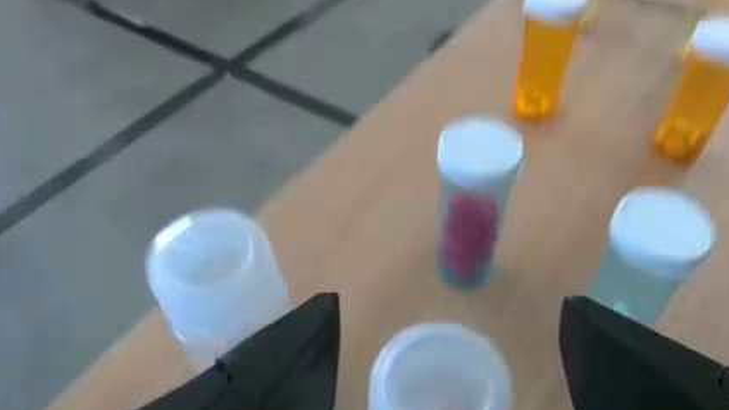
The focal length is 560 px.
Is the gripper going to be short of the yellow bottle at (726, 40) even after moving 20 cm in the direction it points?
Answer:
nope
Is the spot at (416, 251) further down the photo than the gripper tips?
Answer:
Nope.
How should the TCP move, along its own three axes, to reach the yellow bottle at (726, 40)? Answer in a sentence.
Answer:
Move the gripper 11.2 cm right, 5.0 cm up and 13.1 cm forward.
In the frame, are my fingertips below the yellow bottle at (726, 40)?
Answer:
Yep.
